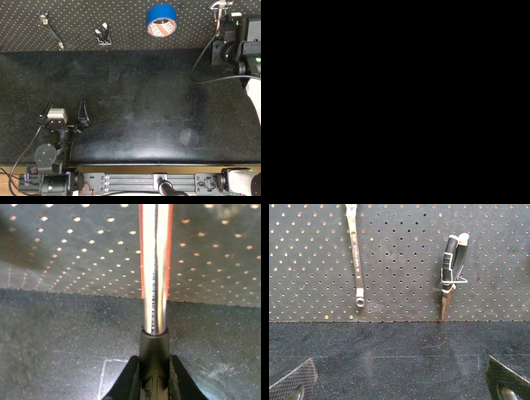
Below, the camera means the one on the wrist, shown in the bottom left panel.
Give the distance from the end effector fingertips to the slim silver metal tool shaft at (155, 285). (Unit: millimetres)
45 mm
